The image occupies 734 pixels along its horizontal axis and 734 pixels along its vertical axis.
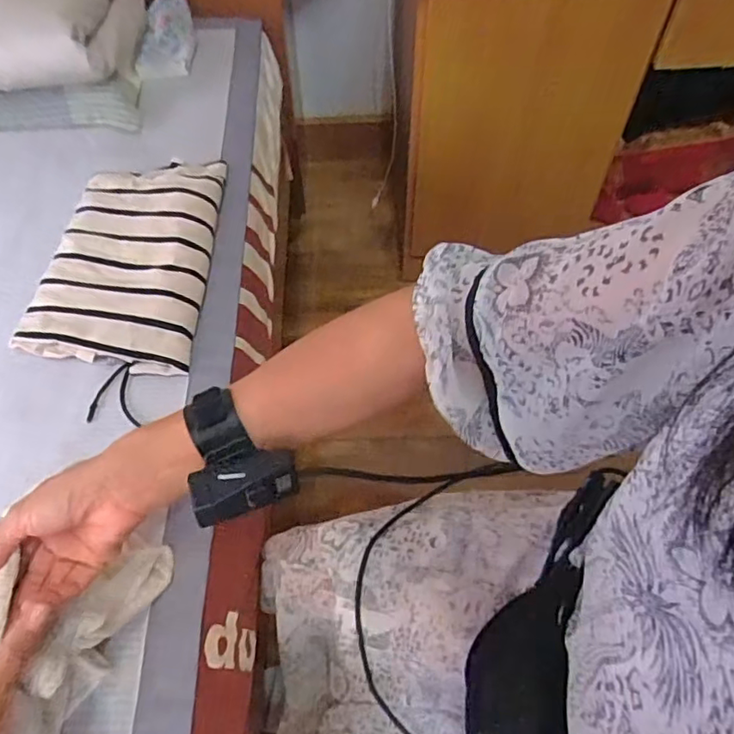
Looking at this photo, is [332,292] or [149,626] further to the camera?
[332,292]

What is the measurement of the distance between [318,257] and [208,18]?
1.837 feet

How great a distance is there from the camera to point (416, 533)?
23.27 inches

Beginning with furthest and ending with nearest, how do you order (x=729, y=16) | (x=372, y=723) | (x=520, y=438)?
(x=729, y=16), (x=372, y=723), (x=520, y=438)

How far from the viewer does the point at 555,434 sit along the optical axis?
35.8cm

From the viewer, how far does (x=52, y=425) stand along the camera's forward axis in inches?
25.53

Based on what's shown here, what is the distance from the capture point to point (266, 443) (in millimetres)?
405

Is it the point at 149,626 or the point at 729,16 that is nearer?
the point at 149,626

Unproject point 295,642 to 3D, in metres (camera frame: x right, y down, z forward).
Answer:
(-0.083, 0.313, 0.667)

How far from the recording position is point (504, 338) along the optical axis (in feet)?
1.152

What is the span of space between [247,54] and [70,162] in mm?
392

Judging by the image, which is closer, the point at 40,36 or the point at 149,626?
the point at 149,626

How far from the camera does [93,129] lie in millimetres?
906

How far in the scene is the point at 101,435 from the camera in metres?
0.641

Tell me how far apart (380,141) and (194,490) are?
1.389 meters

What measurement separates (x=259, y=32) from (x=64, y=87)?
0.409 metres

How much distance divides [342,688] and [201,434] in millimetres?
388

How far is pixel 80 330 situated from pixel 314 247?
3.072ft

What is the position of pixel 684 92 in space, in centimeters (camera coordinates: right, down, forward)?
(61.5, -53.6, 116.6)

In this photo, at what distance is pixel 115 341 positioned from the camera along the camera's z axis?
2.183 feet

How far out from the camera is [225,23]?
1.091m

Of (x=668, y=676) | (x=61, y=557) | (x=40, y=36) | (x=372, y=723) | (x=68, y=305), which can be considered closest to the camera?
(x=668, y=676)

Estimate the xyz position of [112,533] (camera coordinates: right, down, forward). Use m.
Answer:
(-0.180, 0.116, 0.404)
